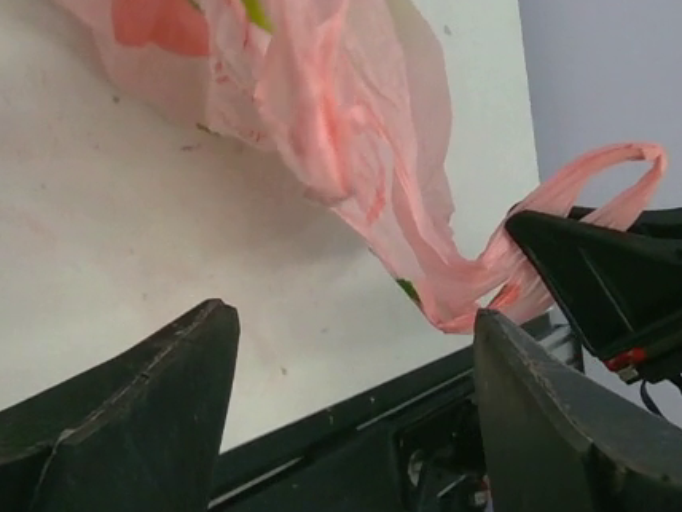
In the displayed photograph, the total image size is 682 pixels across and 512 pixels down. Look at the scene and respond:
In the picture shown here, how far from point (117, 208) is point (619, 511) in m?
0.369

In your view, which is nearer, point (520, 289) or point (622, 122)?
point (520, 289)

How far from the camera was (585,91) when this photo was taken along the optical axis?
827mm

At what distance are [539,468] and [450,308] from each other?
258 mm

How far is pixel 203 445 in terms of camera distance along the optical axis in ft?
0.414

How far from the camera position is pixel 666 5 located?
2.486ft

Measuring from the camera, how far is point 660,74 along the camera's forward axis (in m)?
0.771

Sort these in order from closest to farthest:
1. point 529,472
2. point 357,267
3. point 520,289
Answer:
1. point 529,472
2. point 520,289
3. point 357,267

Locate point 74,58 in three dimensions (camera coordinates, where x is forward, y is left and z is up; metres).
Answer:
(0.375, 0.143, 0.106)

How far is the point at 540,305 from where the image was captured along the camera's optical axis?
13.99 inches

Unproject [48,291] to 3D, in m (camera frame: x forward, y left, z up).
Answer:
(0.361, 0.150, -0.018)

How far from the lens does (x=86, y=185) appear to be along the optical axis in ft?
1.244

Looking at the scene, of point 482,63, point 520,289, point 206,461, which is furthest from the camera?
point 482,63

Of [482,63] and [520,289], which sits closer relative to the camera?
[520,289]

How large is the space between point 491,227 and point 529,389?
64.5 centimetres

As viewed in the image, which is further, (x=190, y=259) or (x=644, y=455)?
(x=190, y=259)

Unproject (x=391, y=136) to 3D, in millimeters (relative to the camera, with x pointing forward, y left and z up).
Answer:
(331, -25, 58)

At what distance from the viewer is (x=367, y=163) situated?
317mm

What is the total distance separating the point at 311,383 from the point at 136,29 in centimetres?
26.7

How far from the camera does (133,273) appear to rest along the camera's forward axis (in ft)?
1.309

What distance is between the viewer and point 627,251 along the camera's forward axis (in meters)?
0.315

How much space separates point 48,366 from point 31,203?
0.083m

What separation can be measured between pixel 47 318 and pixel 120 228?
0.207ft
